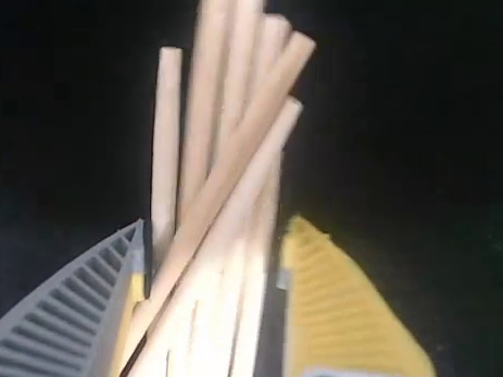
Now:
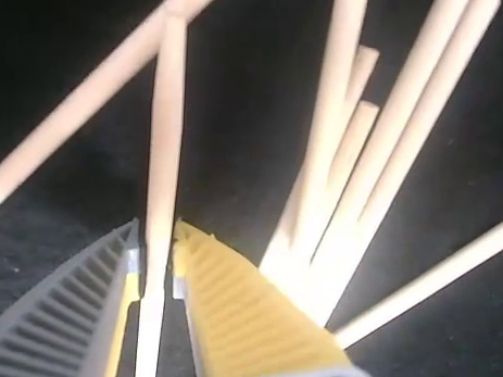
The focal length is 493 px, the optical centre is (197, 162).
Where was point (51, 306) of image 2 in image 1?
on the gripper
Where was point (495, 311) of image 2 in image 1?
out of view
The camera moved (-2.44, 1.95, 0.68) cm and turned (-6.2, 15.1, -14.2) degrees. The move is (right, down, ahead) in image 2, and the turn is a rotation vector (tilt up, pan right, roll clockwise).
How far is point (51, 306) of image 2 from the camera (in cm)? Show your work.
In image 1: it moves with the camera, so can't triangulate
Depth by eye ≈ 9.4 cm
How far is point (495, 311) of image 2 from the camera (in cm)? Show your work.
In image 1: out of view, so can't triangulate
Depth by eye ≈ 15.8 cm
